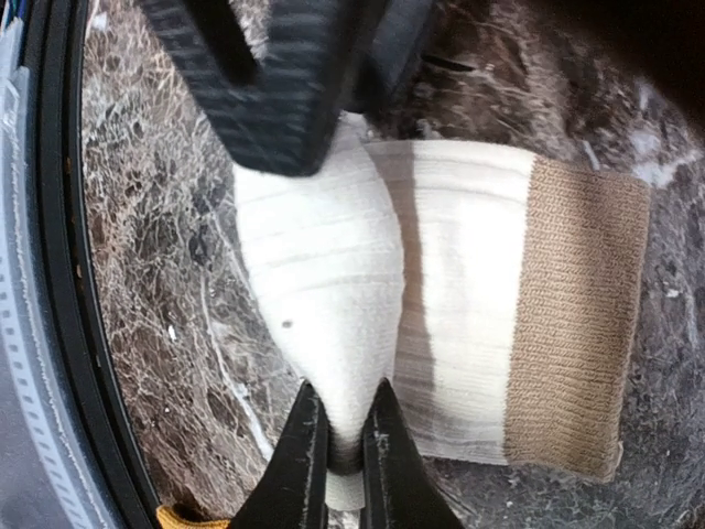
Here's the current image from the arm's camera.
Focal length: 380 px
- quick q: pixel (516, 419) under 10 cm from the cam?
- yes
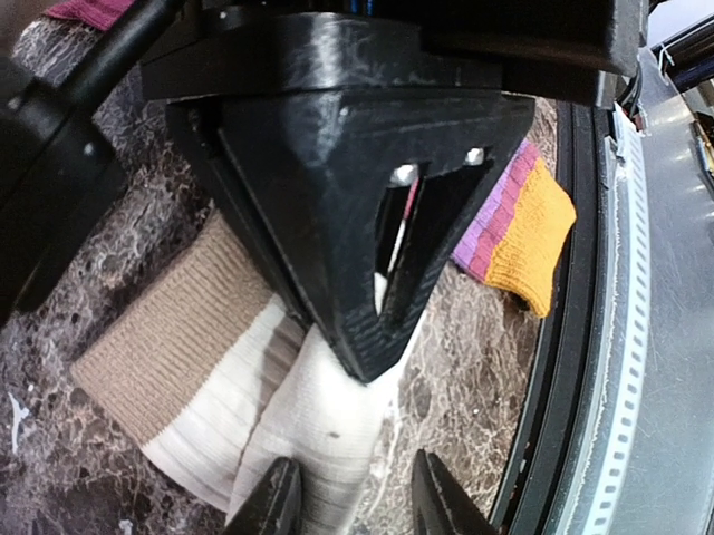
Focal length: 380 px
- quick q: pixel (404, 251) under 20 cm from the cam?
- yes
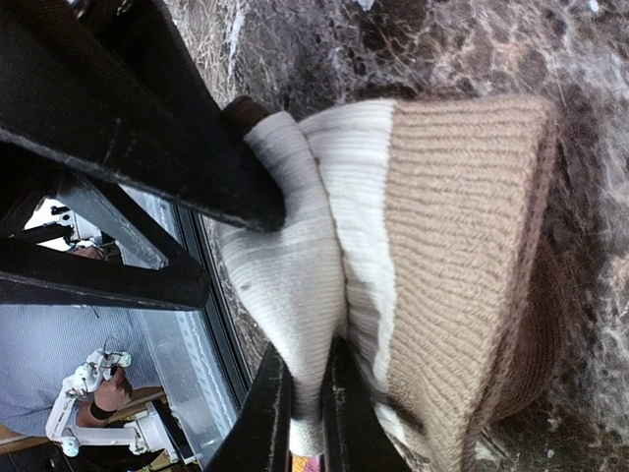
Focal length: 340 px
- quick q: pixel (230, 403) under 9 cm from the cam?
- no
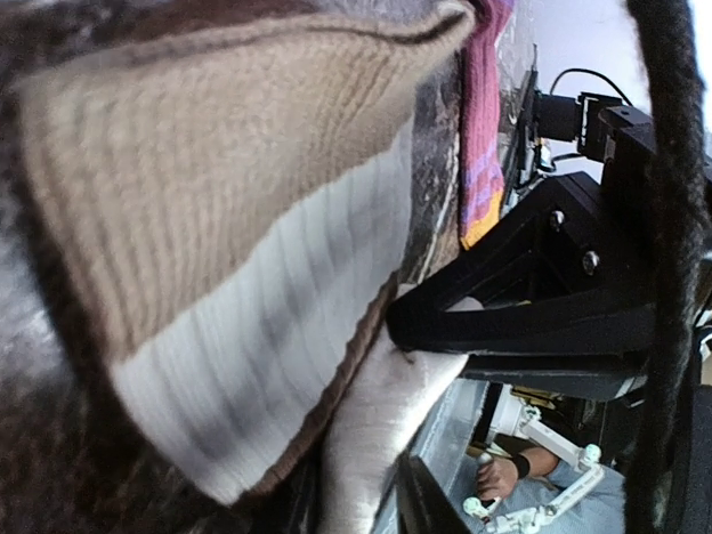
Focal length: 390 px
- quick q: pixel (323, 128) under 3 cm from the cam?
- no
